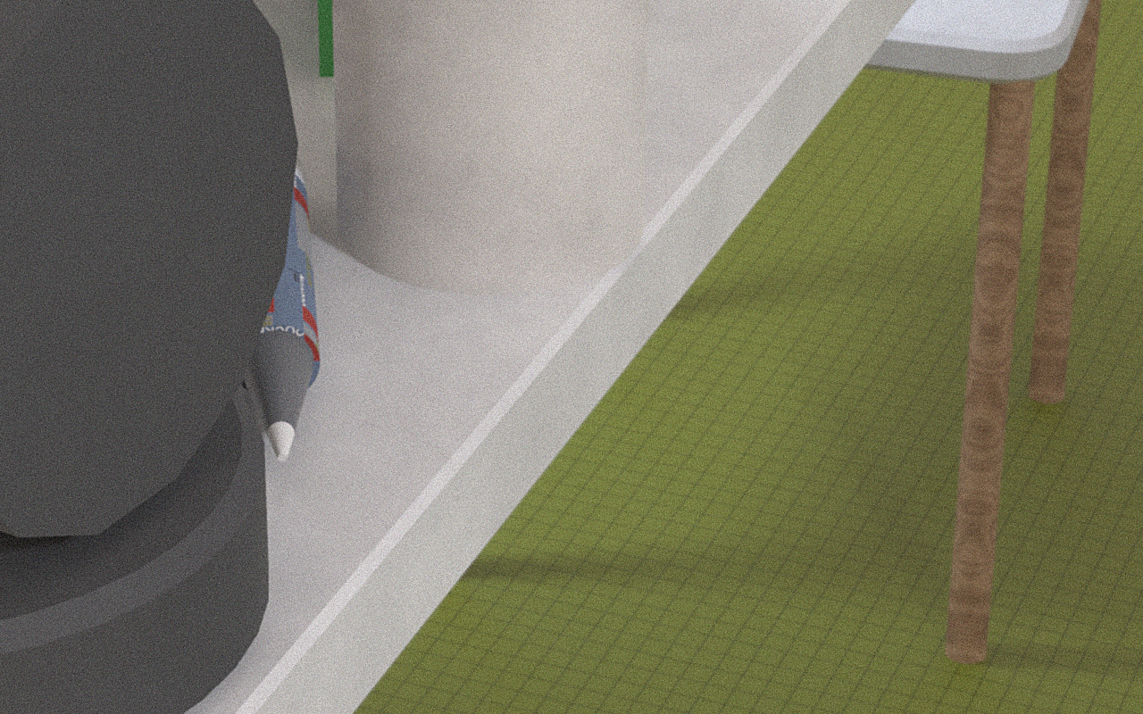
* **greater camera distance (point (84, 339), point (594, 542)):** Point (594, 542).
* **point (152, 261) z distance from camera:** 57 cm.
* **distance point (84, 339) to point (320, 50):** 30 cm.
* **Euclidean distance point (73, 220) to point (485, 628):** 180 cm.
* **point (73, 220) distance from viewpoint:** 55 cm.
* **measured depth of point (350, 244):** 76 cm.
